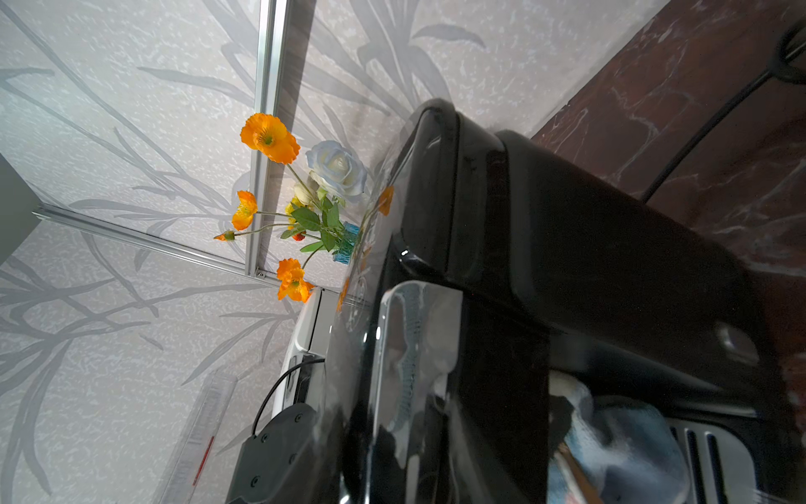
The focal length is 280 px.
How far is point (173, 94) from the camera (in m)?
0.489
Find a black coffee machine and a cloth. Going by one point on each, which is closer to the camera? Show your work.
Black coffee machine: at (516, 274), depth ~ 11.4 cm
Cloth: at (622, 445), depth ~ 17.3 cm
Depths: 11.4 < 17.3
Closer: black coffee machine
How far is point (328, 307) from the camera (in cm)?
40.8
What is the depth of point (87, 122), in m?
0.549
